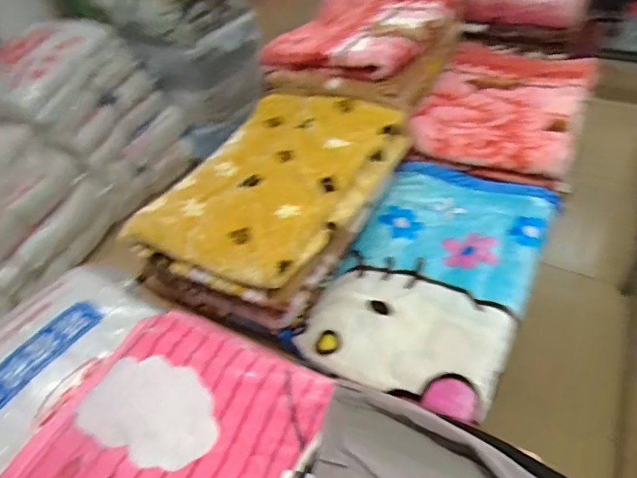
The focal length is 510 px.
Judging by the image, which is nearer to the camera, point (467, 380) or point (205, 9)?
point (467, 380)

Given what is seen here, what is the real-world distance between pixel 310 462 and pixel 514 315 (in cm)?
59.0

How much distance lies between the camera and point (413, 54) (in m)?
1.44

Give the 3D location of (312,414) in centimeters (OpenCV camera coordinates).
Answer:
(-1.2, 32.5, 94.3)

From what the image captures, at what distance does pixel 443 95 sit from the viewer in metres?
1.61

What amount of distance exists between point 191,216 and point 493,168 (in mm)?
843

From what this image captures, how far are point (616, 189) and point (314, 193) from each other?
1445 mm

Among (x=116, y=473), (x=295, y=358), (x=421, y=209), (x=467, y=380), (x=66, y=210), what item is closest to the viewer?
(x=116, y=473)

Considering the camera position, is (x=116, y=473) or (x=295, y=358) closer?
(x=116, y=473)

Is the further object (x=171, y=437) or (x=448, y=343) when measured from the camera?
(x=448, y=343)

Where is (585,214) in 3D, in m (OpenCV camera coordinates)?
(1.027, -0.093, 1.951)

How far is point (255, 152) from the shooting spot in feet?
4.42

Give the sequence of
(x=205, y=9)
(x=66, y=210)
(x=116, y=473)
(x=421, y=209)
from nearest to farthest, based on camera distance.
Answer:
(x=116, y=473) → (x=421, y=209) → (x=66, y=210) → (x=205, y=9)

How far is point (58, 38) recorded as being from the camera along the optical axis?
1.65 meters

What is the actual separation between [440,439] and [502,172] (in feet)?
2.90

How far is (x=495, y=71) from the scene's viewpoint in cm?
165.0

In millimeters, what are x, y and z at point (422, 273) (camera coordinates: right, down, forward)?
(250, 83, 1212)

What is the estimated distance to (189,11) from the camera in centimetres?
198.8

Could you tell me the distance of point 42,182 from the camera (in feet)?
5.57

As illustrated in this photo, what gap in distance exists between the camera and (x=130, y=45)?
200.8 cm

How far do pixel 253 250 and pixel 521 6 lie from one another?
1.34 metres

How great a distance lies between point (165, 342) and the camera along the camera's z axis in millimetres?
1063

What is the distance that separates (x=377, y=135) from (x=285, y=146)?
0.25 metres
